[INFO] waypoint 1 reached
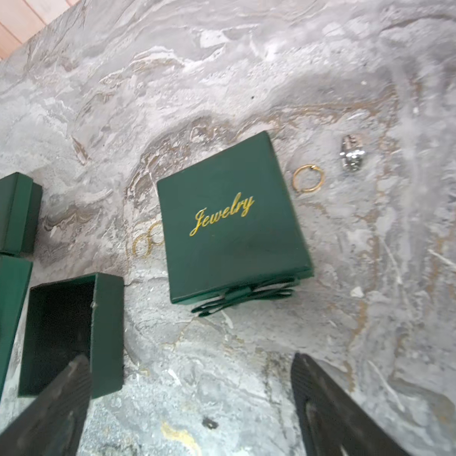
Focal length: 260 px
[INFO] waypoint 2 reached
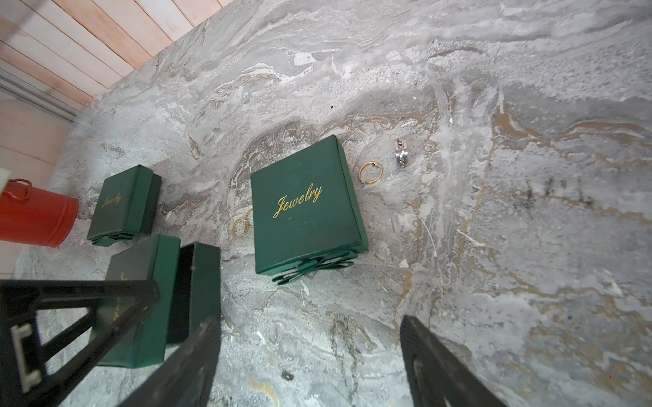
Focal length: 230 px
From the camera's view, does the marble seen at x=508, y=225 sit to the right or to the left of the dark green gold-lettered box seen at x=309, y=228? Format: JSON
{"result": "right"}
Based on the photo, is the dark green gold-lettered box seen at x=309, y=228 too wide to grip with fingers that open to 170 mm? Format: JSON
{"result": false}
